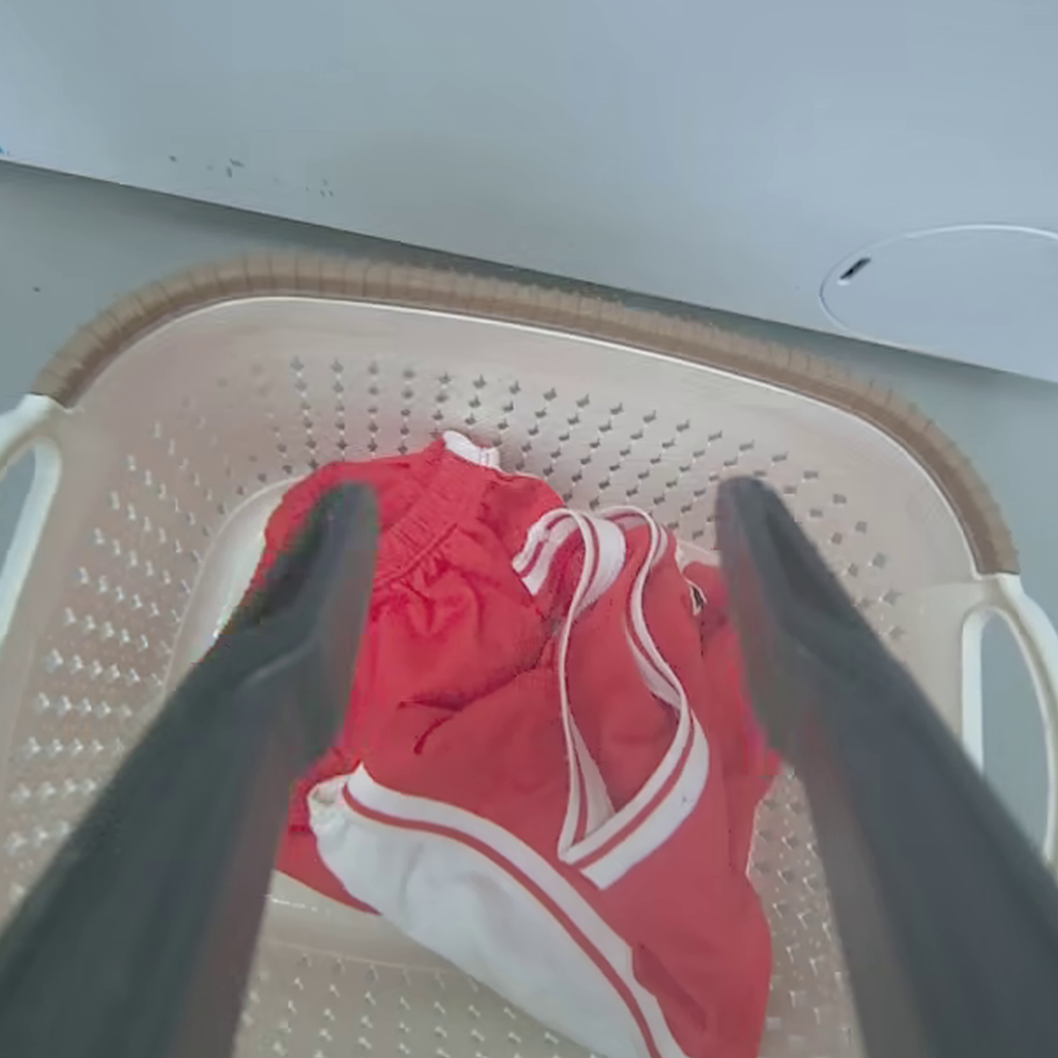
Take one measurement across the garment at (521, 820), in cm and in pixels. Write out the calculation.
Real size ≈ 18.4 cm
Edges: (521, 477), (521, 1006)
Size in the image = 1006 − 477 = 529 px
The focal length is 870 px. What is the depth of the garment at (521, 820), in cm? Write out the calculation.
Depth = focal length × real size / size in the image = 870 × 18.4 / 529 = 30.3 cm
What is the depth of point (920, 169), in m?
0.305
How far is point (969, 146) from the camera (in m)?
0.291
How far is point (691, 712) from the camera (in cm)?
30.1
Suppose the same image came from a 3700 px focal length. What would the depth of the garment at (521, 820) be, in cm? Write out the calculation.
Depth = focal length × real size / size in the image = 3700 × 18.4 / 529 = 128.7 cm
